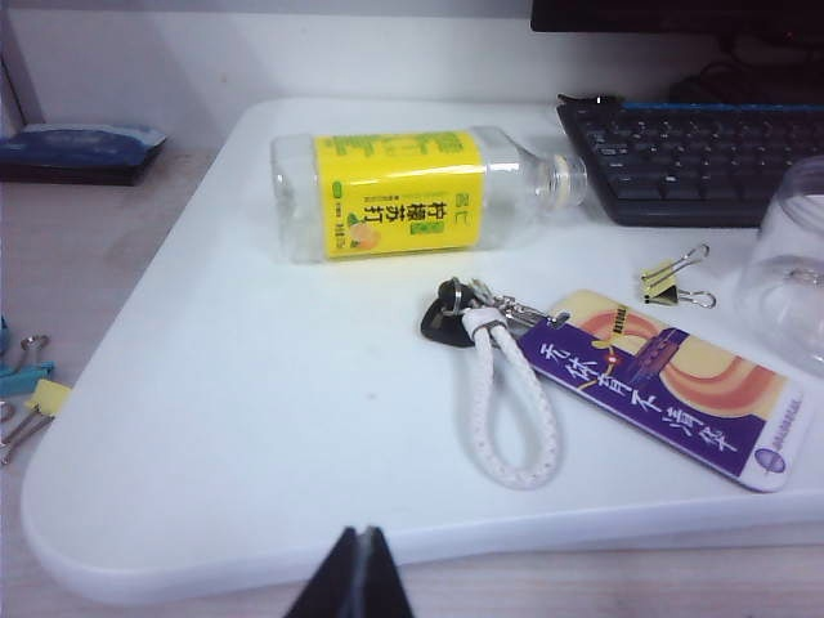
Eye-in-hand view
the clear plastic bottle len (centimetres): 18
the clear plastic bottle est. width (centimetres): 6
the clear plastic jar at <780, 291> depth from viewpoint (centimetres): 28
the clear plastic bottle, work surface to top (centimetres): 6
